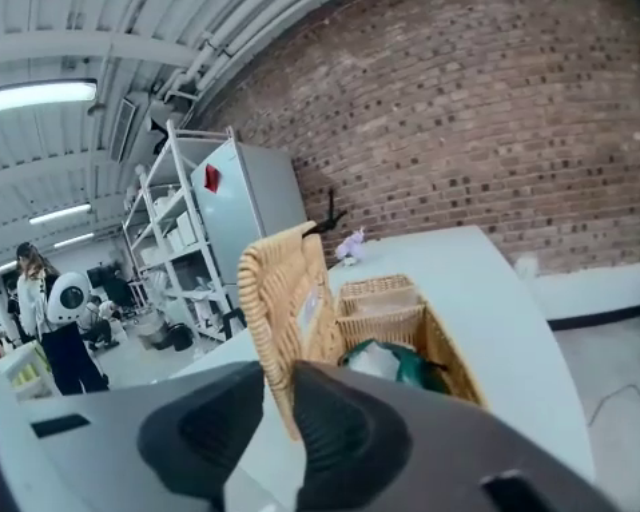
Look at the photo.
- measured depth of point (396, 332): 0.27 m
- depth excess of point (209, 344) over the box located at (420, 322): 1.58 m
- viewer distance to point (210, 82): 1.35 m
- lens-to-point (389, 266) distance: 0.72 m
